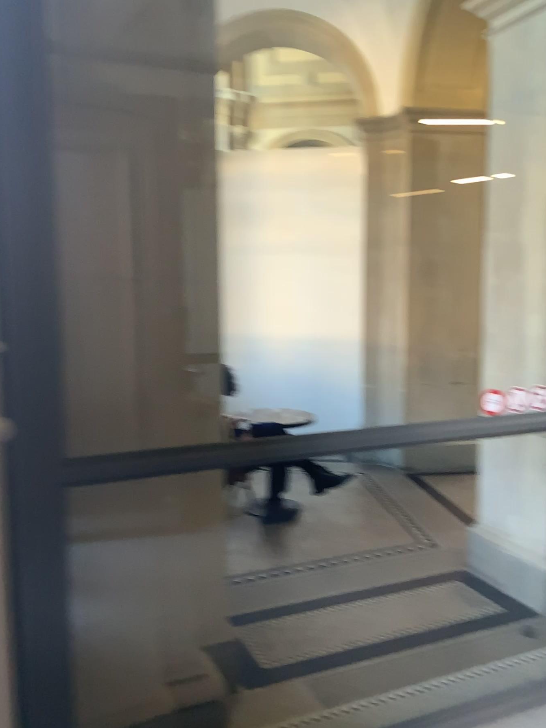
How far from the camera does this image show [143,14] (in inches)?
81.7

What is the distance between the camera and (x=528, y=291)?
3.49 metres

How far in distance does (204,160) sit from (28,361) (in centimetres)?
110

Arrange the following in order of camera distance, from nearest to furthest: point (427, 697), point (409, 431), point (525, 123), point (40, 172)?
point (40, 172)
point (409, 431)
point (427, 697)
point (525, 123)

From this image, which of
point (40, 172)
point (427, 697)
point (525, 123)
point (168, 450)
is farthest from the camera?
point (525, 123)

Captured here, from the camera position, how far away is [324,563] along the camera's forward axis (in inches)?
156

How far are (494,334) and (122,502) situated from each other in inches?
94.4

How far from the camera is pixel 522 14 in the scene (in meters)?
3.32

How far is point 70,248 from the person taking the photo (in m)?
1.93

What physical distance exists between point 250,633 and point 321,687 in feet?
1.69

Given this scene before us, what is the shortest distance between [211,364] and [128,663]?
3.59 feet

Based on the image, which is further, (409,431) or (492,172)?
(492,172)

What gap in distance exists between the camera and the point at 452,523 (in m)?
4.61

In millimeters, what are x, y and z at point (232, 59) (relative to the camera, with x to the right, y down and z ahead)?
(-158, -1190, 2513)

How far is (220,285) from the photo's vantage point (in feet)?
8.37

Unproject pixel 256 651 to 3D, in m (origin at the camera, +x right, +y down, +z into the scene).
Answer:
(-0.07, 1.32, 2.98)

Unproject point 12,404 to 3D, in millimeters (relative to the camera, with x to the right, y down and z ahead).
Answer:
(-664, 103, 1649)

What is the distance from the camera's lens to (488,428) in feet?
7.85

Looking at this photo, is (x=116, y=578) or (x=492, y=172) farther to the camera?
(x=492, y=172)

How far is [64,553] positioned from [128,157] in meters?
1.20

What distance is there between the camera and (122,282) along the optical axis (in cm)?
203

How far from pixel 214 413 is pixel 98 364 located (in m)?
0.67

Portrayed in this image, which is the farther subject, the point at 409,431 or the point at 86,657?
the point at 409,431
